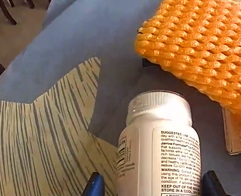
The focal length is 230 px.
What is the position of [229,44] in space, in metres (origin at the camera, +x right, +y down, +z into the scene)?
(0.058, -0.030, 0.114)

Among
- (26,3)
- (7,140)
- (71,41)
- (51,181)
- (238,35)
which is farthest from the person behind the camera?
(26,3)

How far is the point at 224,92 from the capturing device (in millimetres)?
114

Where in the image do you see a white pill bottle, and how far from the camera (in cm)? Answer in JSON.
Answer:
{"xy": [159, 137], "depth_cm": 11.0}

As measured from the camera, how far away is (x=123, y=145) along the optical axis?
12.2 cm

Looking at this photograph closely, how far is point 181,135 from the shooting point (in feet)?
0.36

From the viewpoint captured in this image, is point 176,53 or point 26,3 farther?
point 26,3

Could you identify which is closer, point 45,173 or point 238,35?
point 238,35

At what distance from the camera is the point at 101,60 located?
218 millimetres

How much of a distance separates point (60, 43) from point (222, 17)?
189 millimetres

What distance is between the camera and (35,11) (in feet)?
6.39

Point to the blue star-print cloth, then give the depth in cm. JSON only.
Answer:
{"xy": [96, 43], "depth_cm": 23.6}

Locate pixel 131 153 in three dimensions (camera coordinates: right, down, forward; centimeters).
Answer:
(0.5, 2.8, 11.3)

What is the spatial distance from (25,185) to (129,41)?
0.526 ft

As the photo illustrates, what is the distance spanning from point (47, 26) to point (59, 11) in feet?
0.19

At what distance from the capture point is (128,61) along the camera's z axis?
8.17 inches

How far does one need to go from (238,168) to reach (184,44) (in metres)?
0.09

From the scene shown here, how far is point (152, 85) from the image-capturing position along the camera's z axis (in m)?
0.19

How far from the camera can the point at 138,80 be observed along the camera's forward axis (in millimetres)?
192
